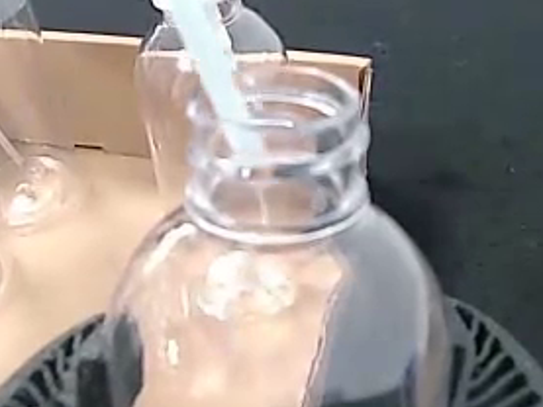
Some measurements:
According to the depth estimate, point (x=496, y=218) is 29.8 cm from the camera.
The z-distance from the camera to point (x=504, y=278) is 28.0 cm.
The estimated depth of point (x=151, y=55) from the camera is 23.2 cm.
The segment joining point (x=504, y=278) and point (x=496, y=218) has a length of 2.6 cm.
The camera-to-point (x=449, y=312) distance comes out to 11.7 cm.
